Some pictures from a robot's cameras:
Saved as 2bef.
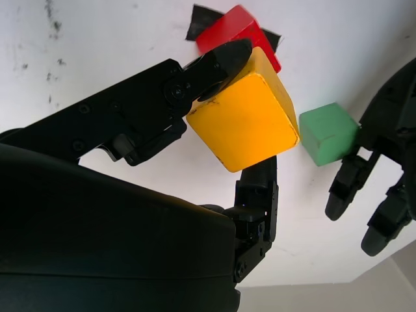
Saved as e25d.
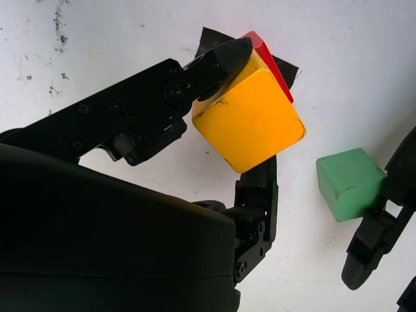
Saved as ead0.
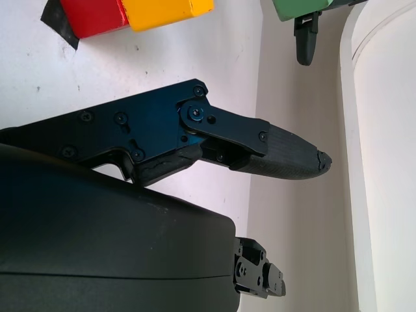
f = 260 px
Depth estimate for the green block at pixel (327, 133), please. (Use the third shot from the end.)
274 mm

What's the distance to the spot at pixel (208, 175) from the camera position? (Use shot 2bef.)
356 mm

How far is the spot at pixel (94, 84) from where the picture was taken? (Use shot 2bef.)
241 mm

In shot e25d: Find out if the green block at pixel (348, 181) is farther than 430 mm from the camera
Nope

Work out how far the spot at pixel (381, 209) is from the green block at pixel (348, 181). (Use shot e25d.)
41 mm

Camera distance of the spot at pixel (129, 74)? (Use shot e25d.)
218 mm

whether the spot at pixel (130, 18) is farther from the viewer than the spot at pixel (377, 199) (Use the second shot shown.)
Nope

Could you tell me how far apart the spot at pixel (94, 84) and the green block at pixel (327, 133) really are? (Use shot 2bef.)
242 mm

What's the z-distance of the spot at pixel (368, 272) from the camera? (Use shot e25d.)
228 mm

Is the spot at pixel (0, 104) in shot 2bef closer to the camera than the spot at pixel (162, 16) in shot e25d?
Nope

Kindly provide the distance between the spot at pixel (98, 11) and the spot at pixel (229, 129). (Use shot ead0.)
151 mm

